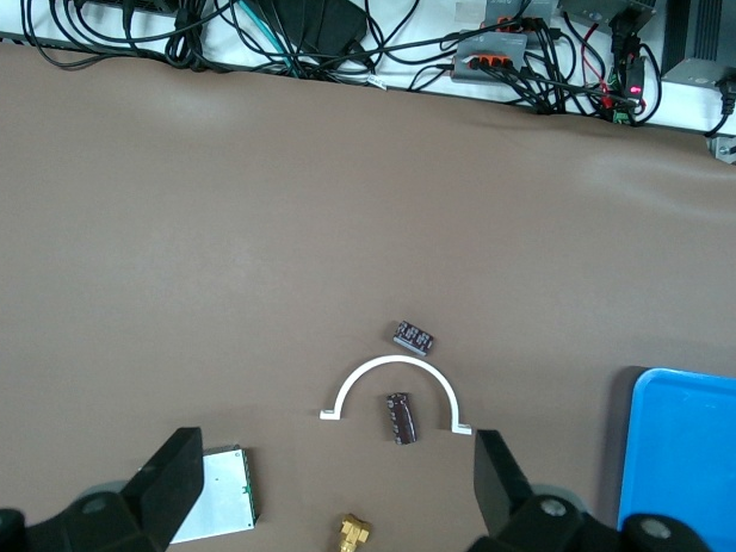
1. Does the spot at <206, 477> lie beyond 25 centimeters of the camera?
yes
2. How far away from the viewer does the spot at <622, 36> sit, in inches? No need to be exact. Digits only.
26
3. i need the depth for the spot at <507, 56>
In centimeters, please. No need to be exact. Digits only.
64
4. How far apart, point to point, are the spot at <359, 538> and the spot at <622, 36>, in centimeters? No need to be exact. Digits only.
79
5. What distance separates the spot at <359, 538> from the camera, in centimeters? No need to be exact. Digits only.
58
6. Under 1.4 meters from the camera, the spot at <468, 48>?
yes
